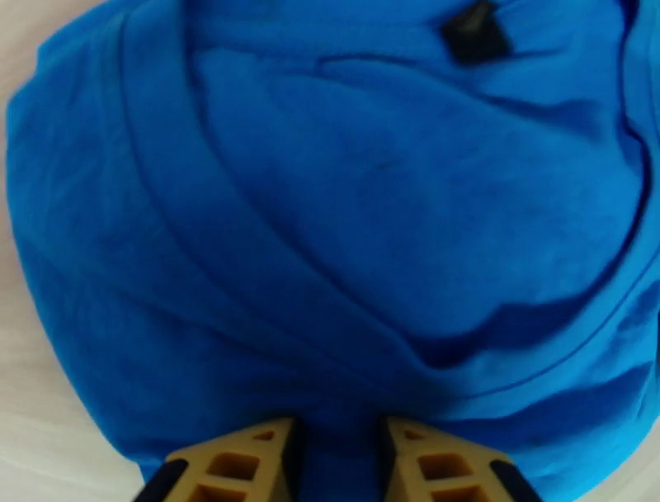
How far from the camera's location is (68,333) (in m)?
0.08

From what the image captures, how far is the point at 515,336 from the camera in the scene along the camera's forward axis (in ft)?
0.26

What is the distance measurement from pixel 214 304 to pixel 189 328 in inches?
0.42

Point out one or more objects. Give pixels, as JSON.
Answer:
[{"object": "black neck label", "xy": [470, 32]}]

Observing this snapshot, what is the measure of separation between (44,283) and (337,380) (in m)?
0.09

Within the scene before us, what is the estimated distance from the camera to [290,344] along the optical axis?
81 mm

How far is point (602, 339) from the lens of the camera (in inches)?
3.22

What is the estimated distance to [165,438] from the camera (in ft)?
0.28

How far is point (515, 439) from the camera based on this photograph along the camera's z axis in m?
0.09

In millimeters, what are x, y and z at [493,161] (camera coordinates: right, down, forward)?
(39, -24, 76)

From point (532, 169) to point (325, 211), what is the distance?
0.05 meters

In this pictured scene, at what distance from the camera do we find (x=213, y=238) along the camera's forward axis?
0.07 meters

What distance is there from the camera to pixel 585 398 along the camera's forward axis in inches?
3.34

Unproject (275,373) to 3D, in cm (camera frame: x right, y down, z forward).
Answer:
(-1.5, 2.9, 8.3)

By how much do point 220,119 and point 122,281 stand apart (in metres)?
0.05
